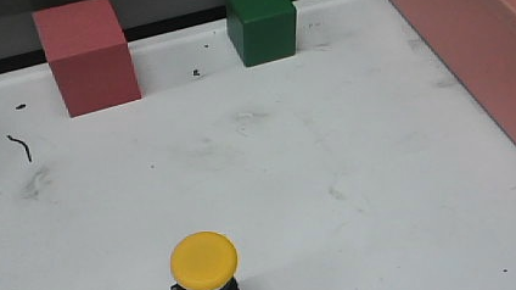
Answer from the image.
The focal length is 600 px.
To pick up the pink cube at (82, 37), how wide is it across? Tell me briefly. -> Around 5.7cm, I'd say.
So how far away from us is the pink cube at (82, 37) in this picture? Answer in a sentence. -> The pink cube at (82, 37) sits about 45.7cm away.
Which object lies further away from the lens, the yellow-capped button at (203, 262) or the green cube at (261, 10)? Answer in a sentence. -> The green cube lies farther out.
